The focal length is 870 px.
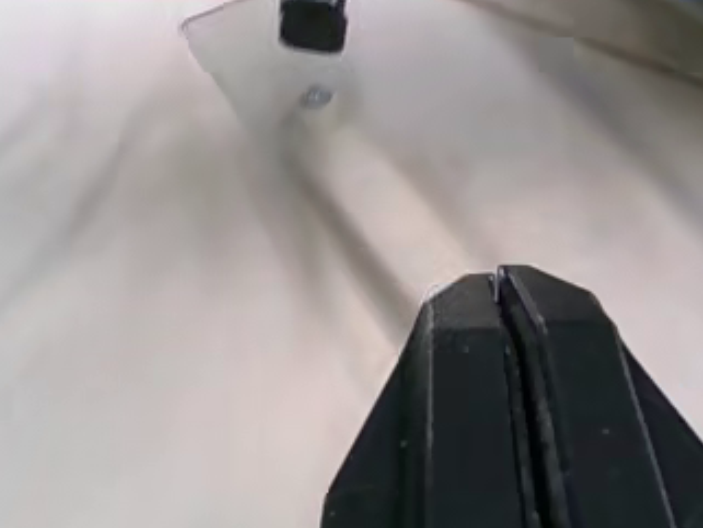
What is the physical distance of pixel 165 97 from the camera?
33.0 centimetres

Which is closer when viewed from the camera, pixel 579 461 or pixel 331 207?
pixel 579 461

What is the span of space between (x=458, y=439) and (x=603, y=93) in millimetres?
236

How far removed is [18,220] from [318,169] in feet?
0.326

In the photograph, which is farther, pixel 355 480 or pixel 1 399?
pixel 1 399

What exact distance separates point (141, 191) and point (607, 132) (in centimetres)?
15.1

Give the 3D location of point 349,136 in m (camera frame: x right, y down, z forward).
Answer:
(0.000, -0.043, 0.290)

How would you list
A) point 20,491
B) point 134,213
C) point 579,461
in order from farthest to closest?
point 134,213
point 20,491
point 579,461

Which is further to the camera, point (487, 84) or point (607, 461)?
point (487, 84)

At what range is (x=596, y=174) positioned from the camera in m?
0.251

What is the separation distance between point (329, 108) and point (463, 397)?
0.244m

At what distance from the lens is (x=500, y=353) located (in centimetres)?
7.3

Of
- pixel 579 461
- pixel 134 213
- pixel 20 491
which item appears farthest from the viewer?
pixel 134 213

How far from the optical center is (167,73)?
0.341 meters

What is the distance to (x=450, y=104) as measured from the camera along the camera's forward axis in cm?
29.0

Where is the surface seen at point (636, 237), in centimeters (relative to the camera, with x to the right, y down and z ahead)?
(7.8, -0.7, 23.0)

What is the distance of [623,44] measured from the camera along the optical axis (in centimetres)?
29.3

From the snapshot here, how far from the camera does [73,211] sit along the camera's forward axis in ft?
0.961

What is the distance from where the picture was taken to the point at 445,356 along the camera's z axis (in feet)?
0.238

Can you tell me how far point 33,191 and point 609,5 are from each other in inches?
8.43

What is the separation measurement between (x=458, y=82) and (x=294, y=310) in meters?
0.109

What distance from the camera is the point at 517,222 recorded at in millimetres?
245

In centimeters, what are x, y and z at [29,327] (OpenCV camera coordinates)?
(-9.0, 1.8, 25.9)
